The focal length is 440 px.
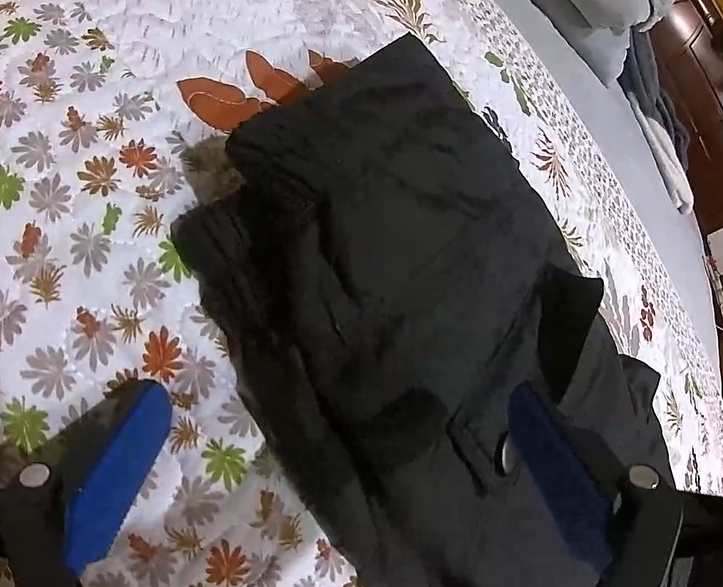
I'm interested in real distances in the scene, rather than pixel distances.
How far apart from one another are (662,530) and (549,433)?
4.2 cm

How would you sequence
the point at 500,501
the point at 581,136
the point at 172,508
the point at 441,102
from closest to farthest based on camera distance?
1. the point at 172,508
2. the point at 500,501
3. the point at 441,102
4. the point at 581,136

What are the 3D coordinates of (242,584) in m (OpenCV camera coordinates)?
(-0.033, 0.087, 0.105)

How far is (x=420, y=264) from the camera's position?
0.460 feet

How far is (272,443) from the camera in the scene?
4.94 inches

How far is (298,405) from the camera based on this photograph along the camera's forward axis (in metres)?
0.122

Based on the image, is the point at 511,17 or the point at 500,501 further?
the point at 511,17

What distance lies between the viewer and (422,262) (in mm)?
141

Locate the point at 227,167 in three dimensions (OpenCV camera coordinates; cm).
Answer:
(-4.8, -4.4, 14.6)

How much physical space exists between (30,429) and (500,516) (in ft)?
0.519

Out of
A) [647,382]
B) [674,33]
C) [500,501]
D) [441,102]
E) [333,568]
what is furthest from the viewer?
[674,33]

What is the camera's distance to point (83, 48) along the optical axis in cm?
11.4

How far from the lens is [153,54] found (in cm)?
13.5

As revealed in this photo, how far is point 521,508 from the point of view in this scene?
0.156 meters

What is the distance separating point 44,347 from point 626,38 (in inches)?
50.28

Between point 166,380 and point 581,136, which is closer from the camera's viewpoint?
point 166,380

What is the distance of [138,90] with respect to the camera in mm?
127

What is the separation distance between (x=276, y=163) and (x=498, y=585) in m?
0.172

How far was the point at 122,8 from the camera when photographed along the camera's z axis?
0.420 ft

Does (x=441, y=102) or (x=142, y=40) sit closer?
(x=142, y=40)

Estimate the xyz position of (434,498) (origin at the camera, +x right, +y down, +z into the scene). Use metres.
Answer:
(0.024, 0.067, 0.131)

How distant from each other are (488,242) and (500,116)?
0.273m

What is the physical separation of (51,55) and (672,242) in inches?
44.60
